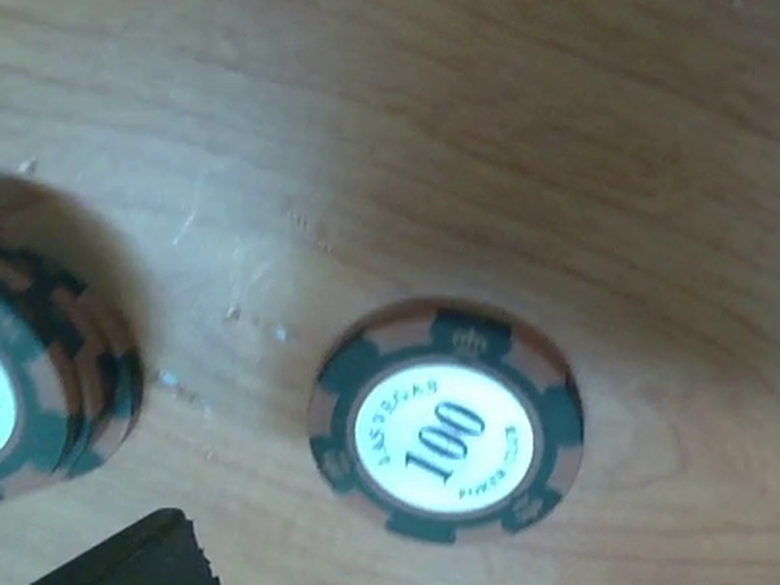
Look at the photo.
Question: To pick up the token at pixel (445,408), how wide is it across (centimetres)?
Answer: My estimate is 3.9 cm.

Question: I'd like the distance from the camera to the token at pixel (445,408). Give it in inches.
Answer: Roughly 4.2 in from the viewpoint.

